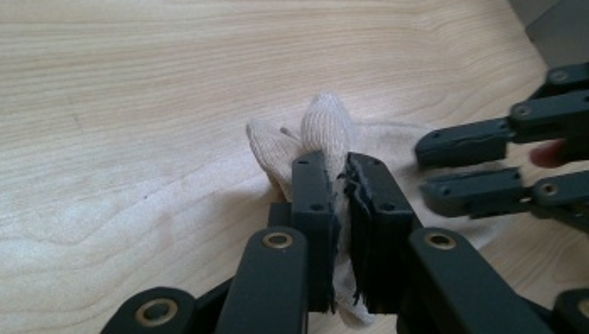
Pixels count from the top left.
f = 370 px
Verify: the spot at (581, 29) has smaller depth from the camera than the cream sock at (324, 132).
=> No.
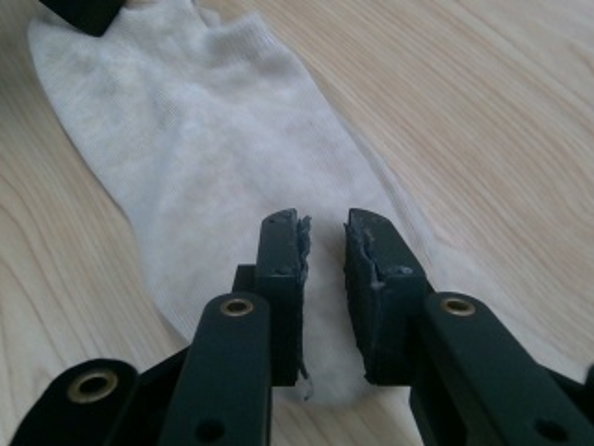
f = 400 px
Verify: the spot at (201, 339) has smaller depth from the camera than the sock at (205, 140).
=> Yes.
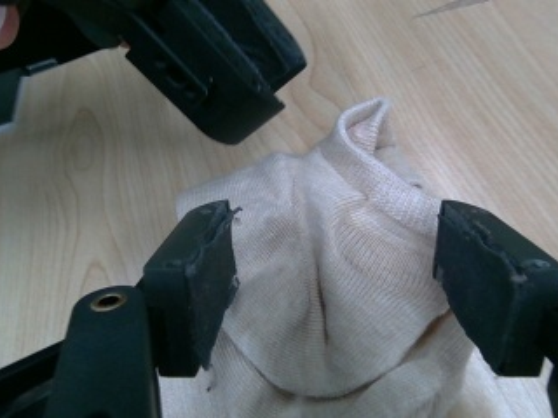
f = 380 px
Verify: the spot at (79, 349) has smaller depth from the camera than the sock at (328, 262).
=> Yes.
